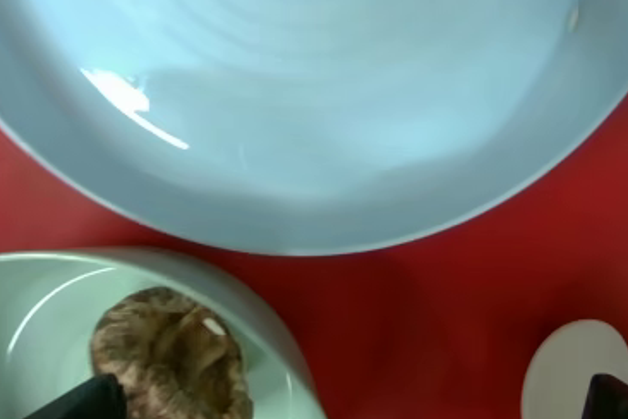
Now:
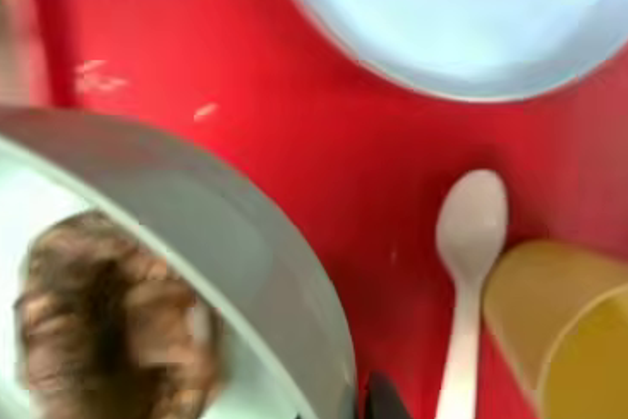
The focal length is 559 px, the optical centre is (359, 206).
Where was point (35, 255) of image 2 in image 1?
moved
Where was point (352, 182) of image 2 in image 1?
[369, 352]
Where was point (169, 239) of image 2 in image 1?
moved
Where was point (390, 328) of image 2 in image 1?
out of view
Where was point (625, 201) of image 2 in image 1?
out of view
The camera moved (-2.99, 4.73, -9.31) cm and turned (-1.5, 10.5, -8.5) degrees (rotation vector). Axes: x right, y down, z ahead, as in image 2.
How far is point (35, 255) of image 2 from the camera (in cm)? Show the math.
Same point in image 1: it moved, so can't triangulate
Depth by eye ≈ 11.1 cm
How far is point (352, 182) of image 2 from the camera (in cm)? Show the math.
Same point in image 1: (369, 352)
Lens distortion: small
Corrected for the turn = (369, 352) rotated by (1.5, -10.5, 8.5) degrees = (245, 331)
Disparity in y = 331 - 182 = 149 px
Pixels from centre = 331 - 206 = 125 px
Depth = (focal length · move down - pixels from centre · move ahead) / disparity = (559 · 4.73 - 125 · (-9.31)) / 149 = (2644.07 - (-1163.75)) / 149 = 3807.82 / 149 = 25.6 cm
